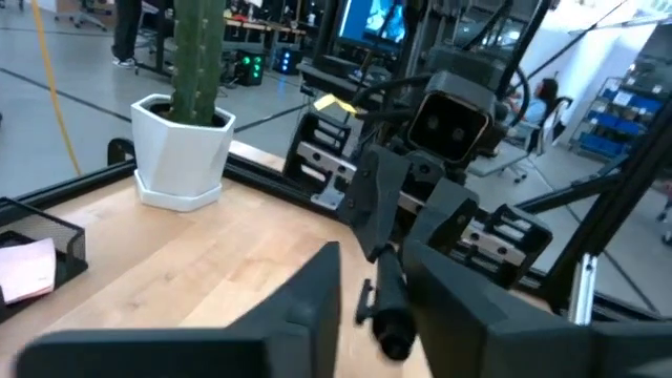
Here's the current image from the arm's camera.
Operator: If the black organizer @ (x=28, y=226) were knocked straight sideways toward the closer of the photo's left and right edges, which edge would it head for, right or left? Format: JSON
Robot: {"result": "left"}
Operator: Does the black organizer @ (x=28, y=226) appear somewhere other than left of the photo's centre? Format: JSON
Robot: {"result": "no"}
